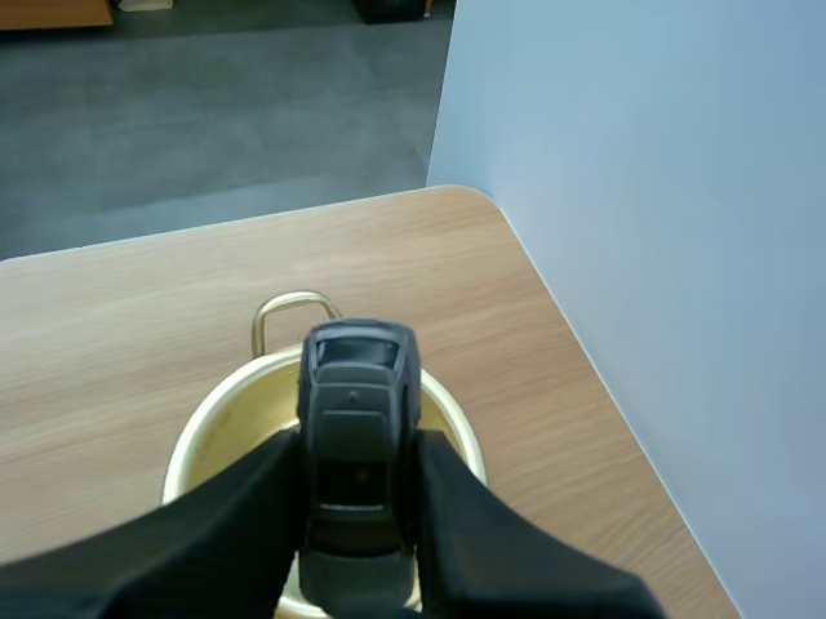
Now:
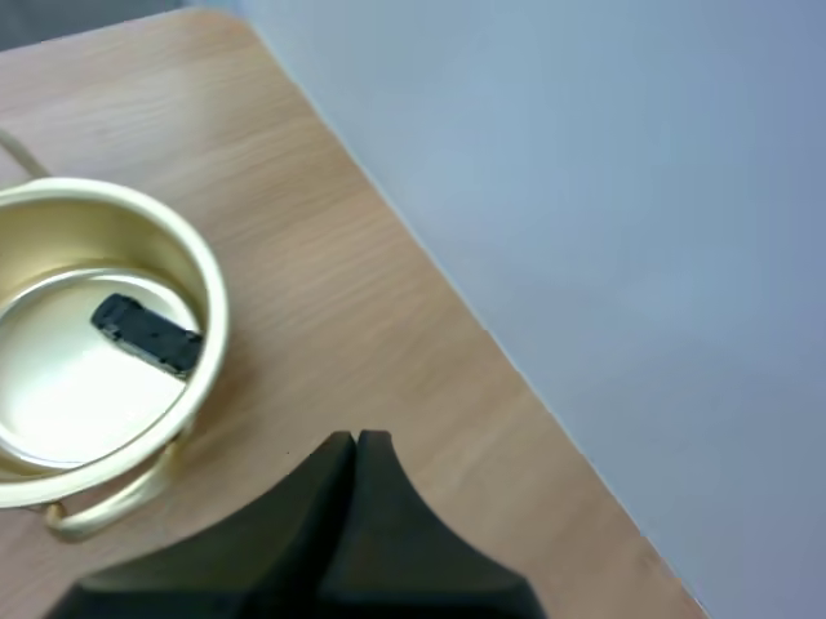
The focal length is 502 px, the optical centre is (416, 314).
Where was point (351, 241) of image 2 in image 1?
[574, 430]
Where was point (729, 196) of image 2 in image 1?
out of view
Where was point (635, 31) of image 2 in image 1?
out of view
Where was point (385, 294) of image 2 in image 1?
[604, 495]
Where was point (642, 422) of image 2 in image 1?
out of view
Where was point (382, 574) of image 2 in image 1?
on the gripper
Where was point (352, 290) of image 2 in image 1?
[573, 484]
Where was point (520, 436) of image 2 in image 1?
out of view
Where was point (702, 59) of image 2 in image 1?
out of view
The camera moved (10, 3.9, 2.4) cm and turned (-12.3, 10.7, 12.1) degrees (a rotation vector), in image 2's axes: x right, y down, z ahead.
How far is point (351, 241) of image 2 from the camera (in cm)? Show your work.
Match in image 1: (574, 430)
Lens distortion: small
Corrected for the turn = (574, 430) rotated by (12.3, -10.7, -12.1) degrees = (482, 294)
Disparity in x = 482 - 351 = 131 px
Pixels from centre = 482 - 416 = 66 px
Depth = (focal length × move right - pixels from centre × move ahead) / disparity = (502 × 10 - 66 × 2.4) / 131 = (5020 - 158.4) / 131 = 4861.6 / 131 = 37.1 cm
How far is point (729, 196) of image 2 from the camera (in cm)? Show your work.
Match in image 1: out of view, so can't triangulate
Depth ≈ 16.8 cm
